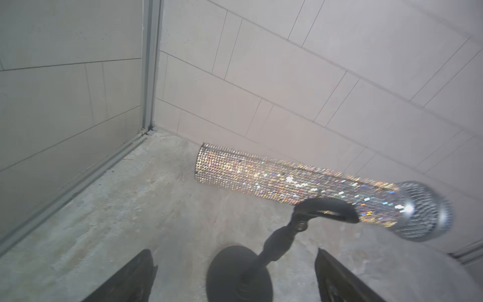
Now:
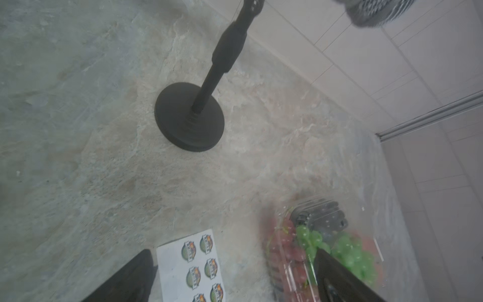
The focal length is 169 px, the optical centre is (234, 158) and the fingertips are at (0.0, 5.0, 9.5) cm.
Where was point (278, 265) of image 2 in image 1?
out of view
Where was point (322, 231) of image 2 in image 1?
out of view
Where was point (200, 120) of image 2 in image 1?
[248, 290]
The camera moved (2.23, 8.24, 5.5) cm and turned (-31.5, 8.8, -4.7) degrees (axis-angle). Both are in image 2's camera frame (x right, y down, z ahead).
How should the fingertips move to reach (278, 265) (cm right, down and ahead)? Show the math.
Same point in image 1: out of view, so can't triangulate
Depth by eye ≈ 24.3 cm
Right of the camera ≈ 6.3 cm
Down from the camera ≈ 14.4 cm
From the fingertips = (right, down, depth) - fingertips = (6.3, 14.4, 24.3) - (0.0, 5.0, 9.5) = (6.3, 9.4, 14.8) cm
Would the fingertips close on that exact spot? no
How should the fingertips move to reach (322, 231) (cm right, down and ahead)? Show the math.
Same point in image 1: out of view, so can't triangulate
Depth by eye ≈ 26.2 cm
Right of the camera ≈ 13.7 cm
Down from the camera ≈ 10.7 cm
From the fingertips = (right, down, depth) - fingertips = (13.7, 10.7, 26.2) - (0.0, 5.0, 9.5) = (13.7, 5.7, 16.7) cm
Would the fingertips close on that exact spot? no
